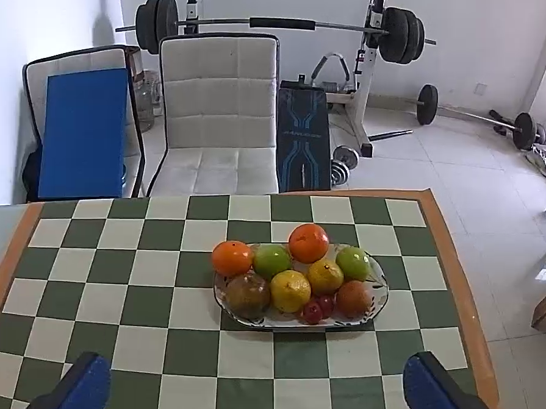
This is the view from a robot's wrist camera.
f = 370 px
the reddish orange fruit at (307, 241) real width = 6 cm
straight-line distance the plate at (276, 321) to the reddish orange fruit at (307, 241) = 13 cm
